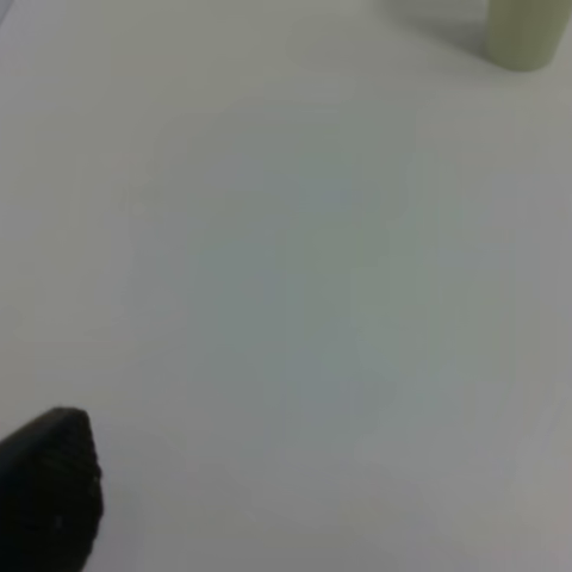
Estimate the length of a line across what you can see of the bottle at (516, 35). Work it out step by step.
Physical span ~ 4.6 cm
Edge pixels: (487, 35), (561, 35)
Apparent span = 561 - 487 = 74 px
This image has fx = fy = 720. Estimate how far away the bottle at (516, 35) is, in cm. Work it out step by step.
Distance = focal length * physical span / apparent span = 720 * 4.6 / 74 = 44.8 cm
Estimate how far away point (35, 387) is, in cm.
32.4
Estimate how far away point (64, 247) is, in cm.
37.7
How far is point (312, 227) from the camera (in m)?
0.390
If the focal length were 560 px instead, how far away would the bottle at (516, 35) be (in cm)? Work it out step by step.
Distance = focal length * physical span / apparent span = 560 * 4.6 / 74 = 34.8 cm
